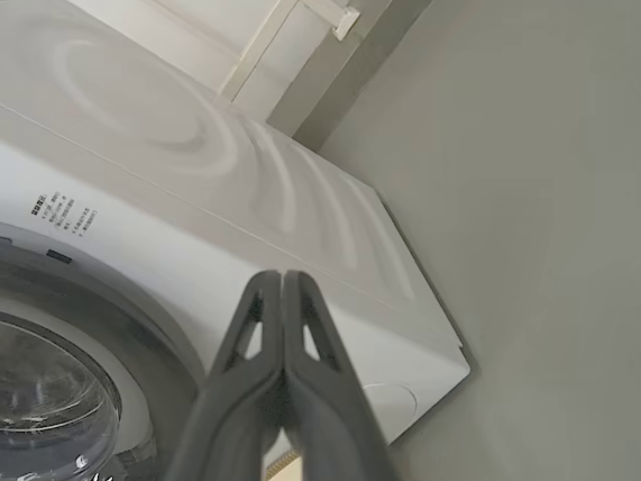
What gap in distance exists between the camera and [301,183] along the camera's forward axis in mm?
681

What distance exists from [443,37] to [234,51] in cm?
47.3

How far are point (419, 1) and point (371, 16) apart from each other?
9.9 centimetres

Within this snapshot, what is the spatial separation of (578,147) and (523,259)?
140mm

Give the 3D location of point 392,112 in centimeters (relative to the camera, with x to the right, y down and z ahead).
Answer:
(13.4, -23.9, 104.0)

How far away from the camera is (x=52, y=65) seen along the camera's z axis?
0.487 metres

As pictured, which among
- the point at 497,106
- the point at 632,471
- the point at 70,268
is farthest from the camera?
the point at 497,106

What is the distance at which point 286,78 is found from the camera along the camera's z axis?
129.6cm

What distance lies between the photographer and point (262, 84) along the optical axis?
128.5cm

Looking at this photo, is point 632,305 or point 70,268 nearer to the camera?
point 70,268

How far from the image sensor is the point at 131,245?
43.9cm

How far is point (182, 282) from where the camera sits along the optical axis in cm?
46.4

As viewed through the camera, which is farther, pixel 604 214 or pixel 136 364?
pixel 604 214

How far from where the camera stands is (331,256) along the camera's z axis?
1.918 feet

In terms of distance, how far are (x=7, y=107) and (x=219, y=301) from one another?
23.5 centimetres

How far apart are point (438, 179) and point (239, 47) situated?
625 mm

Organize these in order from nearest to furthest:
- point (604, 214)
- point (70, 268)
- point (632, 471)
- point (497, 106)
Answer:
1. point (70, 268)
2. point (632, 471)
3. point (604, 214)
4. point (497, 106)

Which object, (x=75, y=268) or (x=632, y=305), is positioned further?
(x=632, y=305)

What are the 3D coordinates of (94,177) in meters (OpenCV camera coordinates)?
(-0.176, -0.049, 0.415)

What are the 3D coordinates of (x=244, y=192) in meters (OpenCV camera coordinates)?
(-0.078, -0.049, 0.561)

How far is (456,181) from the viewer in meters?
0.800

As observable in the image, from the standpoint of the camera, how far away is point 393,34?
44.36 inches

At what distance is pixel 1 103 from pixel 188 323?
0.236 m
